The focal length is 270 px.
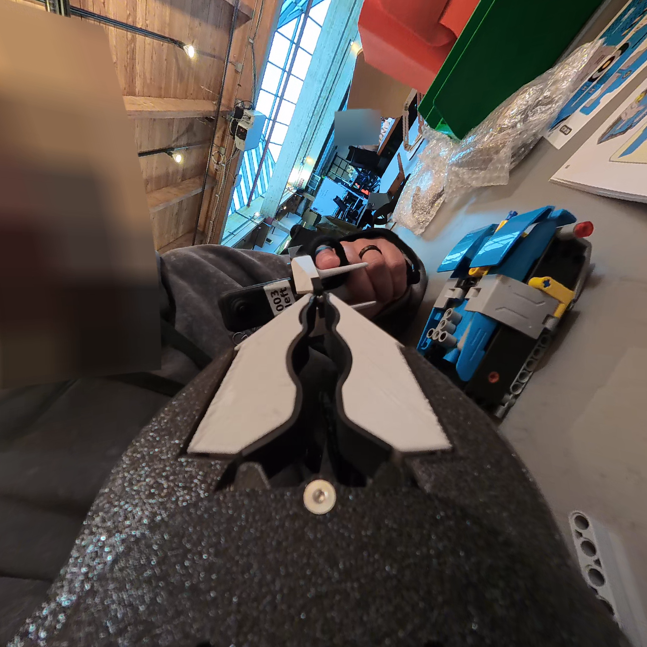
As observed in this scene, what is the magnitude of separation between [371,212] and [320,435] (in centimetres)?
138.2

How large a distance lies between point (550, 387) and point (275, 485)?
0.264 meters

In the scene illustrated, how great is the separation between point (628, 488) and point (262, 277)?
41.2cm

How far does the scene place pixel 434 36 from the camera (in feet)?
1.552

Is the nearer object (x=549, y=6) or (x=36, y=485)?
(x=36, y=485)

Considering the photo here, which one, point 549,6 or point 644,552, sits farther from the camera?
point 549,6

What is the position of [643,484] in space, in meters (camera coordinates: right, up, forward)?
(0.118, -0.059, 0.100)

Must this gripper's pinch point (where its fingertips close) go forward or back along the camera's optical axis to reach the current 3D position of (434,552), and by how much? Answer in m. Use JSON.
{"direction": "back", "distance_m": 0.108}

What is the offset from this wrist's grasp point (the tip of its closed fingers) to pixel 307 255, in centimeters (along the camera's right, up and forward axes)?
(-1.1, 3.6, 5.3)

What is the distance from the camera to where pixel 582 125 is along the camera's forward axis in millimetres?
227

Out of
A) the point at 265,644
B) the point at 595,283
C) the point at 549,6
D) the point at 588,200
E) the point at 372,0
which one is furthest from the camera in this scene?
the point at 372,0

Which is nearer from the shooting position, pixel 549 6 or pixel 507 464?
pixel 507 464

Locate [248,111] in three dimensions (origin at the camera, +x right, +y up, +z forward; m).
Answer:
(-1.140, 3.225, 4.126)

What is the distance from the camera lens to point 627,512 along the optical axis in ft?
0.328

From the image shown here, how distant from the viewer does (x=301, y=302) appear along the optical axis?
12.3cm

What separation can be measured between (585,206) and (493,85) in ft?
0.890

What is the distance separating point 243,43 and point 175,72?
130.9 centimetres

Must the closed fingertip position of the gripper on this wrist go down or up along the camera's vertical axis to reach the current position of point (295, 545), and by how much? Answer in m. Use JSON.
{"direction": "down", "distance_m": 0.052}

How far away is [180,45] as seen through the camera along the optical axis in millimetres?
3211

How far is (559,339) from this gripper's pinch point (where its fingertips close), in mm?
138

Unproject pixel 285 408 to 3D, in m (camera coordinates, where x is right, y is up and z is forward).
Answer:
(-0.010, -0.023, 0.074)

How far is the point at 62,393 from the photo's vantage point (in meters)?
0.261

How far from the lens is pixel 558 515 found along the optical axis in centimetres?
11.8

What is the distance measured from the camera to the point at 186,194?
4.565m

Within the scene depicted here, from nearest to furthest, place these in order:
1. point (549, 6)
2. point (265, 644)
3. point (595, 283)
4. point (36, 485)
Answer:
point (265, 644)
point (595, 283)
point (36, 485)
point (549, 6)

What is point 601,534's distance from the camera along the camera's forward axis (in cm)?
10.3

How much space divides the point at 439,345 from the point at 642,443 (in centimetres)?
9.2
